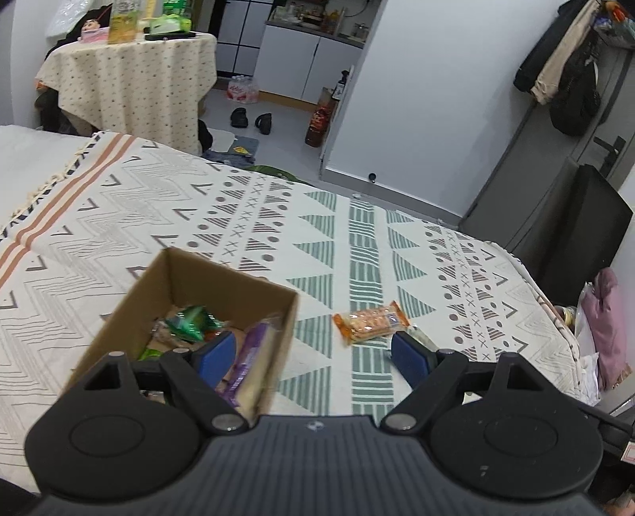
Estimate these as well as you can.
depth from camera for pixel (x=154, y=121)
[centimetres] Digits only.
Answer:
66.0
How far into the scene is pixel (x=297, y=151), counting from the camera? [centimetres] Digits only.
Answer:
171.8
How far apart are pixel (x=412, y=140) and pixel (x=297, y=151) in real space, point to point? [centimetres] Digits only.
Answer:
70.8
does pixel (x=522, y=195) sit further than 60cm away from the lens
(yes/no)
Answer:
Yes.
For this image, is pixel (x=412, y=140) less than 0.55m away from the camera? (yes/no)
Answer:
No.
